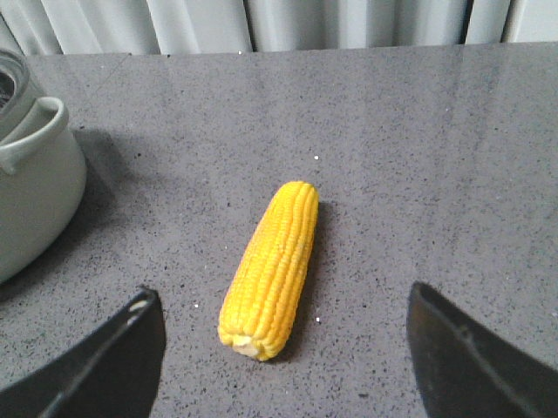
From the hand's current position, the corn at <256, 318> is to the left.
The axial distance from the jaws to the corn at <256, 318> is 13.4 cm.
